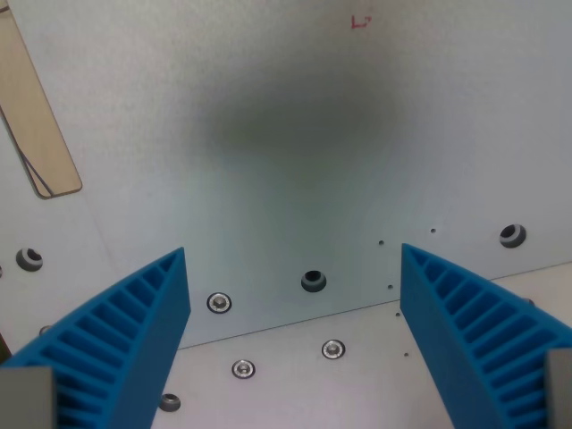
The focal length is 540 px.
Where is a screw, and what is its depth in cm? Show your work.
Pixel: (219, 302)
Edges: (206, 302), (231, 302)
Size in the image = 231 − 206 = 25 px
Actual size ≈ 1.7 cm
Distance from the camera = focal length × actual size / size in the image = 540 × 1.7 / 25 = 36.7 cm
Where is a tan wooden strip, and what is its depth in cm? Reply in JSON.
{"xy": [32, 107], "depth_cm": 31.7}
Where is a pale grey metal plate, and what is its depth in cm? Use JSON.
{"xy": [295, 115], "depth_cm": 32.5}
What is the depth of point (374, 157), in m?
0.34
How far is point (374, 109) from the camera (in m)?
0.33
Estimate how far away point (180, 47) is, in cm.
30.5
